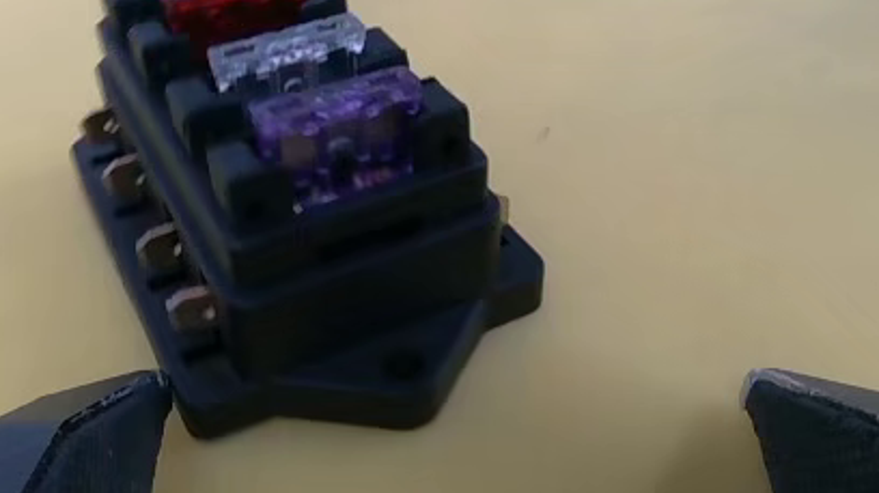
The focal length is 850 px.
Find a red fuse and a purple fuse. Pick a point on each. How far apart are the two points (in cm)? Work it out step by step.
Red fuse: pixel (238, 5), depth ~ 11.8 cm
Purple fuse: pixel (339, 134), depth ~ 9.8 cm
Gap in the image plane ~ 2.7 cm
Depth gap = 11.8 - 9.8 = 2.0 cm
Distance = sqrt(gap in the image plane**2 + depth gap**2) = sqrt(2.7**2 + 2.0**2) = 3.4 cm
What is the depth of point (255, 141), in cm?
10.4
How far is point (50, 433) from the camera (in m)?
0.073
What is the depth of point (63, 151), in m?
0.153
